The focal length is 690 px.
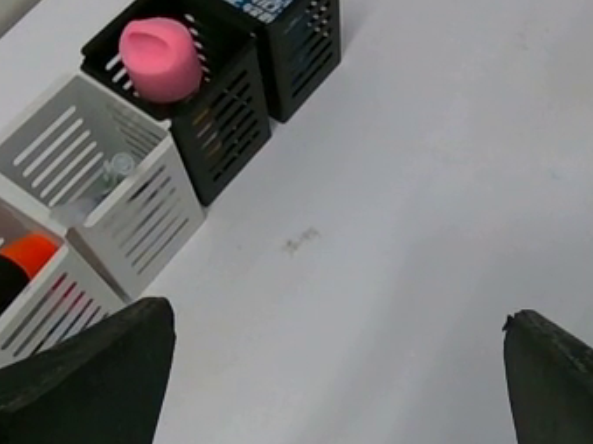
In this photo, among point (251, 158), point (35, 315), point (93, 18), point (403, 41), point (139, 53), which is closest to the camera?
point (35, 315)

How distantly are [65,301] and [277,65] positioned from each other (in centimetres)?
20.1

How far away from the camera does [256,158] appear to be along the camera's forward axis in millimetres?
513

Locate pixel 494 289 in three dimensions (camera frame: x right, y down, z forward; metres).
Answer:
(0.132, 0.045, 0.448)

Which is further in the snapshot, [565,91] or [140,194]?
[565,91]

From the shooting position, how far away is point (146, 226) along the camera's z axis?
42.8cm

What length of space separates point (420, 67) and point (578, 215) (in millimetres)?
170

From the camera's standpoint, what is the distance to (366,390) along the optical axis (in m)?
0.42

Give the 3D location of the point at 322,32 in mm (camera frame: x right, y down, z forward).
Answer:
(20, -136, 497)

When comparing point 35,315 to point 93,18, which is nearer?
point 35,315

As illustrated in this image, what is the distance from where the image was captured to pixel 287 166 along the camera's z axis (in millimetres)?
507

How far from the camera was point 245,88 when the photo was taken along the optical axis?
45.3 centimetres

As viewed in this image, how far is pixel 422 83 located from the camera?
1.748 ft

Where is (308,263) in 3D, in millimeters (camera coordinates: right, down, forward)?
(9, 28, 469)

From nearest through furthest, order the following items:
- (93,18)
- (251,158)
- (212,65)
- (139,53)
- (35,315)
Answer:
(35,315)
(139,53)
(212,65)
(251,158)
(93,18)

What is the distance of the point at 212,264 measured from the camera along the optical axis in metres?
0.47

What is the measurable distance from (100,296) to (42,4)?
0.30 metres

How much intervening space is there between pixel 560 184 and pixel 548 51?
0.408 ft

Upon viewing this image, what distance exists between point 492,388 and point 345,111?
9.20 inches

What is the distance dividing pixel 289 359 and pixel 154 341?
0.30m

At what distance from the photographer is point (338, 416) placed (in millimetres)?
419

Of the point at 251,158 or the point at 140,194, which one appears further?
the point at 251,158

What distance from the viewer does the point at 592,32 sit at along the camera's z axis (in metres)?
0.54
